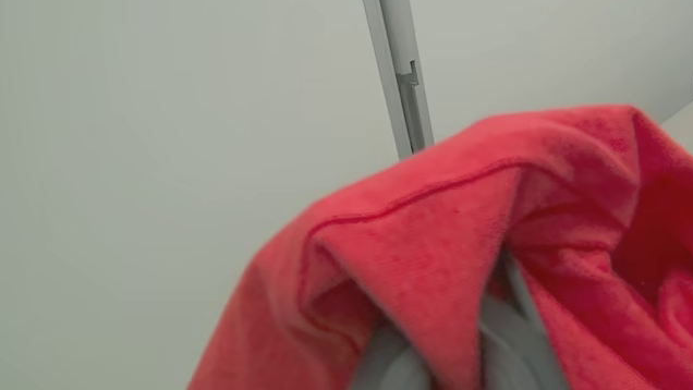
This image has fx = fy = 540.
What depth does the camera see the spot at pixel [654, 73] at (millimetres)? 1158 mm
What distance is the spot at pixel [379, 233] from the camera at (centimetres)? 8 cm
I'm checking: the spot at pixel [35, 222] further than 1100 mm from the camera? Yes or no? no
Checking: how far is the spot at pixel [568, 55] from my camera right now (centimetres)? 94 cm
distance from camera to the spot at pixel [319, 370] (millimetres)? 94 mm
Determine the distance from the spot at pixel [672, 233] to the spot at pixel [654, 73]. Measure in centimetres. 126 cm
